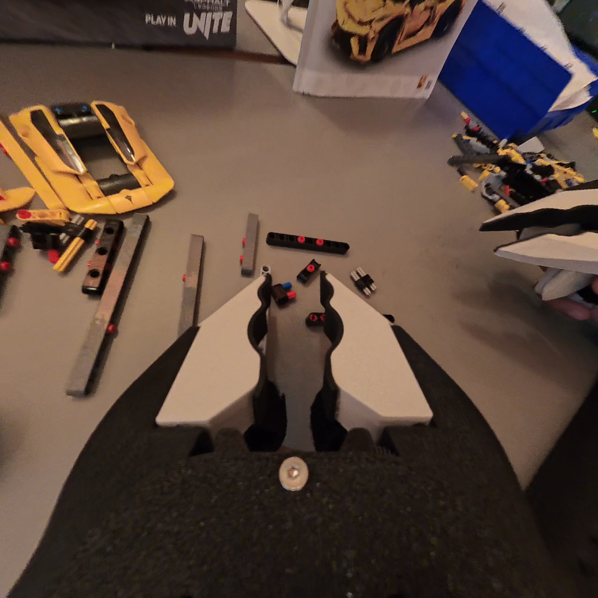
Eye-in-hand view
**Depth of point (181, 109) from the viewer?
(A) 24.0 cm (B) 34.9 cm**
A

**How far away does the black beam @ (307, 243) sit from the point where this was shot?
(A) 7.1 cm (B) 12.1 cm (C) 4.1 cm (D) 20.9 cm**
D

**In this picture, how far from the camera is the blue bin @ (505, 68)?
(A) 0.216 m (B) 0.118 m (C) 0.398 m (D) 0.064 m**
C

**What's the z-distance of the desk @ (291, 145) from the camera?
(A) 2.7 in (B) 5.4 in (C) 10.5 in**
C

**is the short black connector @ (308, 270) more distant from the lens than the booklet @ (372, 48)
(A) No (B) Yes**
A

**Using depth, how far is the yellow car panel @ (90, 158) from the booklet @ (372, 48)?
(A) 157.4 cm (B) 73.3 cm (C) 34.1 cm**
C

